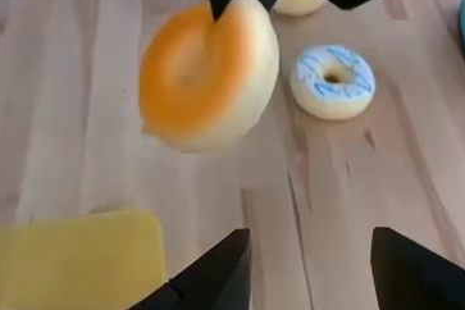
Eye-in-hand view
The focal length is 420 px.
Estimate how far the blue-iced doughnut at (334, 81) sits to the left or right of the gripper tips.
4.3 cm to the right
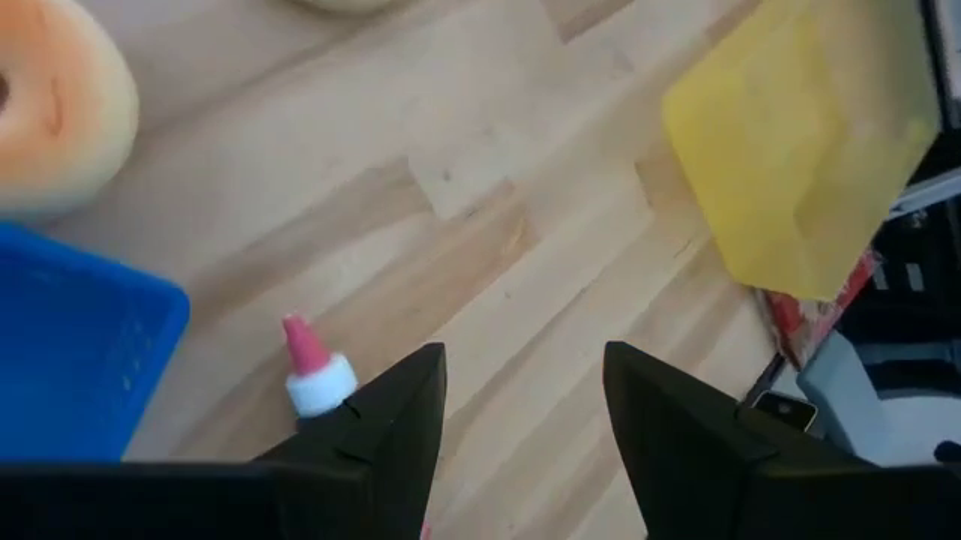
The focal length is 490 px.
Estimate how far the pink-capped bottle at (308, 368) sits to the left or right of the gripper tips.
8.3 cm to the left
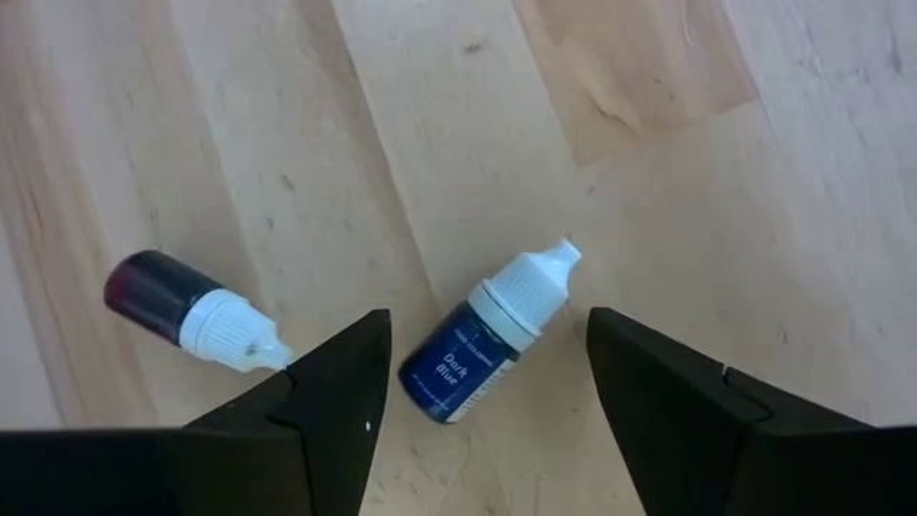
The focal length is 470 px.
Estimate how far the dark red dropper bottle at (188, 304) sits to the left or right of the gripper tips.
7.7 cm to the left
